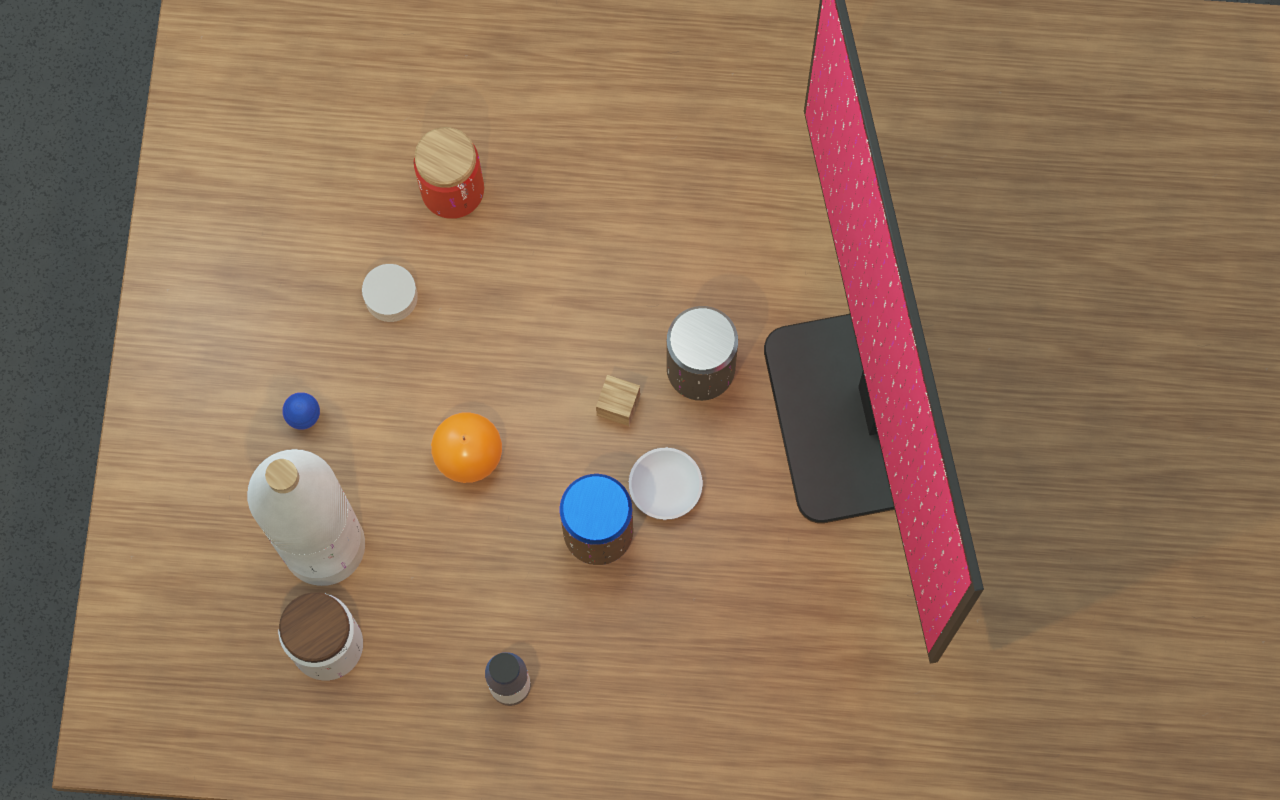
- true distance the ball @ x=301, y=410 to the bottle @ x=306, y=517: 0.27 m
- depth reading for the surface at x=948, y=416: 2.70 m
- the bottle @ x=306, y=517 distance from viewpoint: 2.41 m
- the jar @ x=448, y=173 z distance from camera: 2.66 m
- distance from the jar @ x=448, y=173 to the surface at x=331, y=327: 0.22 m
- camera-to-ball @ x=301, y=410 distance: 2.66 m
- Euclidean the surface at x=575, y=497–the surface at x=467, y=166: 0.38 m
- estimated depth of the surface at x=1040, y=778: 2.59 m
